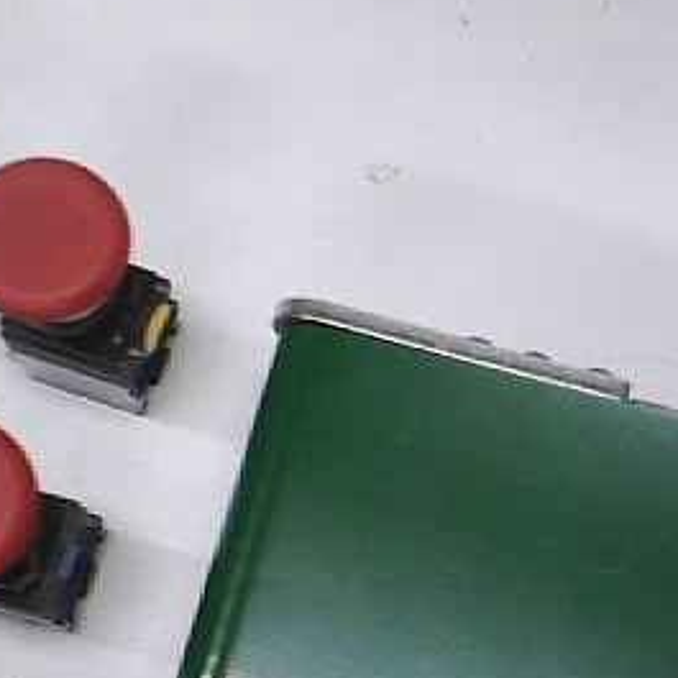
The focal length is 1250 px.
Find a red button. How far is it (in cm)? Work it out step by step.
Position in the image: (42, 231)
Edges: (42, 159), (42, 321)
Size in the image = 321 - 159 = 162 px
True size ≈ 3.6 cm
Depth = focal length * true size / size in the image = 1250 * 3.6 / 162 = 27.8 cm
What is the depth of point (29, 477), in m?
0.259
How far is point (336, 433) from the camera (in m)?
0.270
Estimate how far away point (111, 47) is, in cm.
36.7
